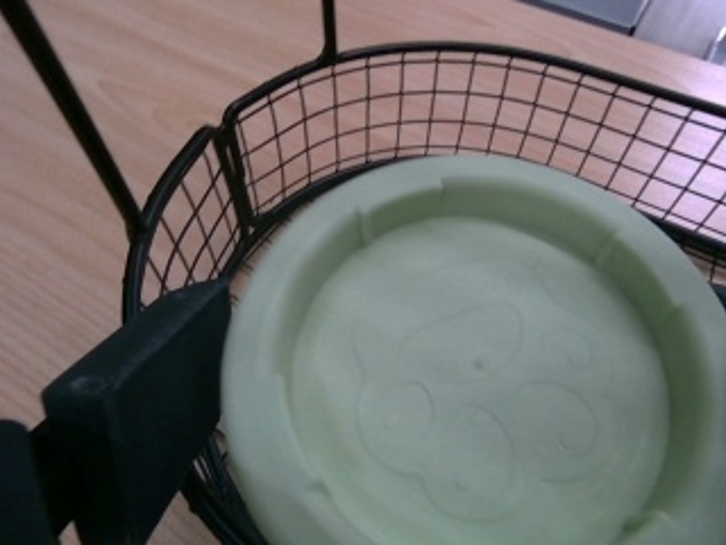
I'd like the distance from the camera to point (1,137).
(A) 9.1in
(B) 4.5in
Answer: A
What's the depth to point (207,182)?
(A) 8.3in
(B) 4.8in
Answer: A
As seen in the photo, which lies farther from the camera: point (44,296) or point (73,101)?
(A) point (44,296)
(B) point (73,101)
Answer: A
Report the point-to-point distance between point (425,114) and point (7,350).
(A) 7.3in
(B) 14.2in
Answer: A
